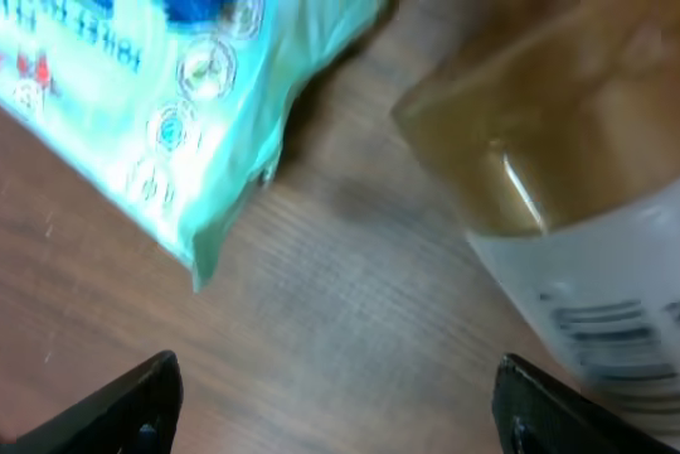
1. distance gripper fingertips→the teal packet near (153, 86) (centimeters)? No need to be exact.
8 cm
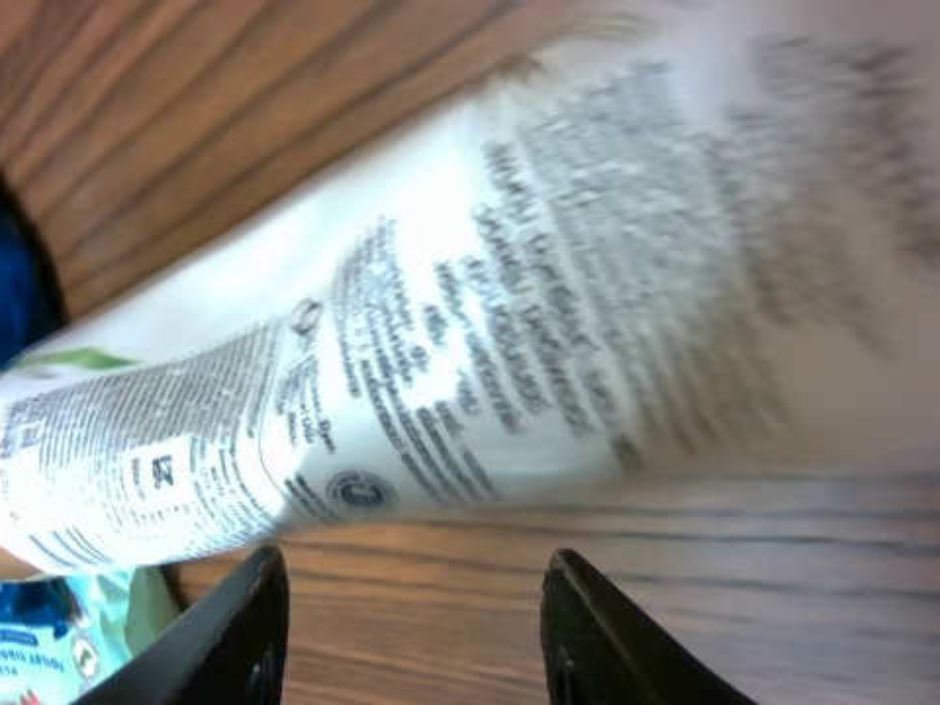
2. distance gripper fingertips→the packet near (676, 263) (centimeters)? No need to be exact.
6 cm
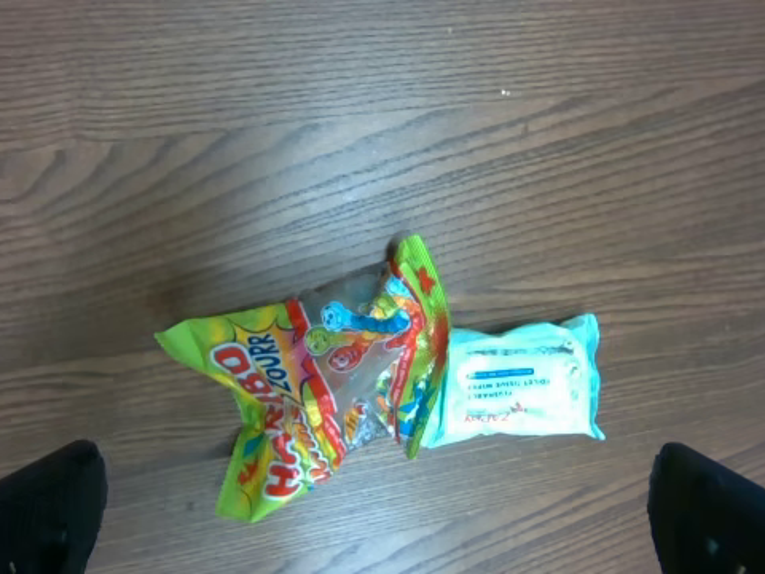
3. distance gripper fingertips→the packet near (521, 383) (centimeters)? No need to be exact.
26 cm
